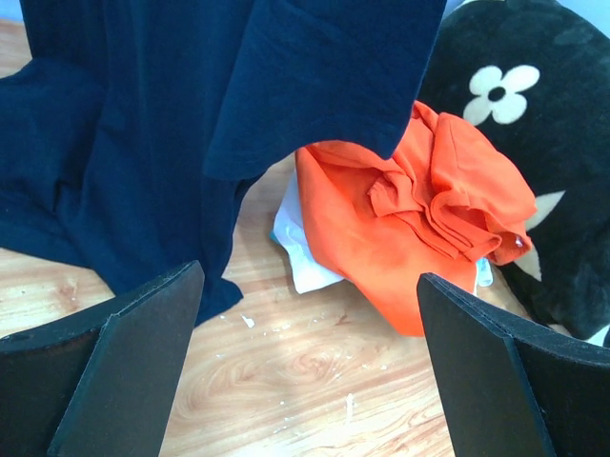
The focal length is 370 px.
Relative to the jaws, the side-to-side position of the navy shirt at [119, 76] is 18.1 cm left.
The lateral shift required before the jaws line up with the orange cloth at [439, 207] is 13.4 cm right.
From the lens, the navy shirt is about 34.0 cm away.
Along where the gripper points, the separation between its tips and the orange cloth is 19.6 cm.
